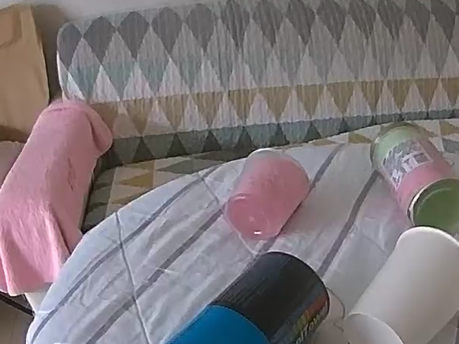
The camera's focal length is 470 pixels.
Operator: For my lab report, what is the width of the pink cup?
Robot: 6.0cm
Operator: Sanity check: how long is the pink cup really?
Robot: 8.5cm
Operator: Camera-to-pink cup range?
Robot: 43.2cm
